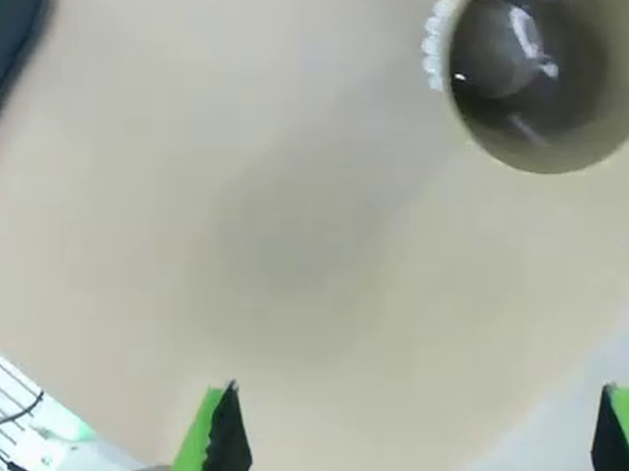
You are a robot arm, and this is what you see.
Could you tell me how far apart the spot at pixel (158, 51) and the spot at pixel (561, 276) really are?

It comes to 30.1 cm.

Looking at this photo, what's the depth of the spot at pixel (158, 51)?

It's about 39.4 cm away.

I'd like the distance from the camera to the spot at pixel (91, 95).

Roughly 40.8 cm from the viewpoint.

